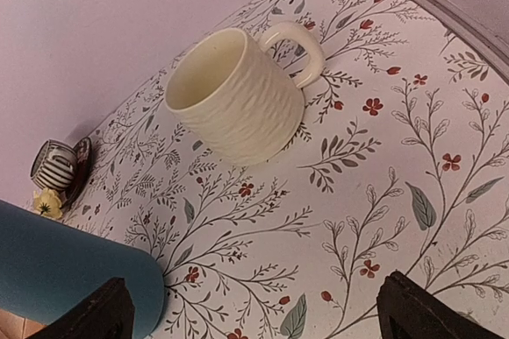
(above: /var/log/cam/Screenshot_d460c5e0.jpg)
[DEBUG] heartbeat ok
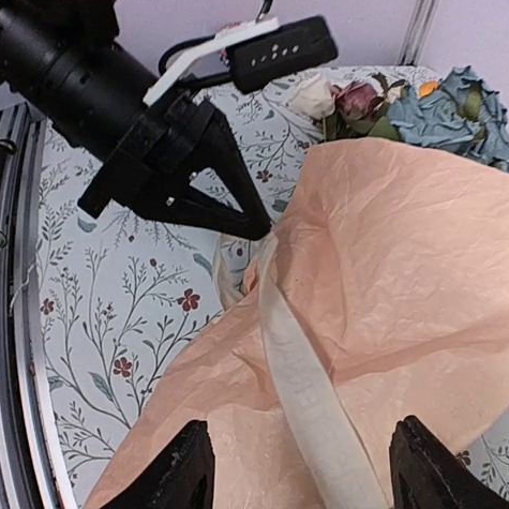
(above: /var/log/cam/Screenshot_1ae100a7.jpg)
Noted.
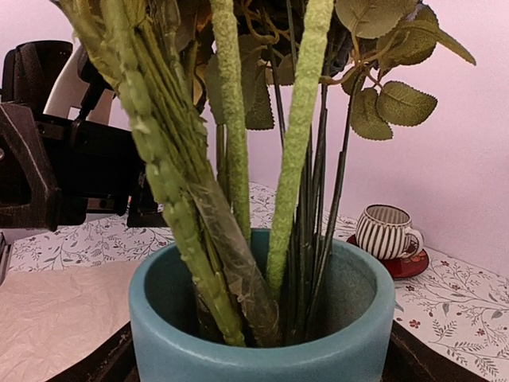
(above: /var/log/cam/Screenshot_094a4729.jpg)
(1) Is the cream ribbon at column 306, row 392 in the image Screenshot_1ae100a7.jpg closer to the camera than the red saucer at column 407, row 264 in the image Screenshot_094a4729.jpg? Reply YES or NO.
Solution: YES
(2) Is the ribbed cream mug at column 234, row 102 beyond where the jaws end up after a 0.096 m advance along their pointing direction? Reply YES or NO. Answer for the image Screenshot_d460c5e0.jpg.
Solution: YES
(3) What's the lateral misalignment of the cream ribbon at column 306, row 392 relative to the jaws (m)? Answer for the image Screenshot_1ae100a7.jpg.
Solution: right: 0.003 m
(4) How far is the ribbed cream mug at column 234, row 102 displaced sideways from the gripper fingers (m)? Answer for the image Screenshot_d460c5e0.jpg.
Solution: left: 0.013 m
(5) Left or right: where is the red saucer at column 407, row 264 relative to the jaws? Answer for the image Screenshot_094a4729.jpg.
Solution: right
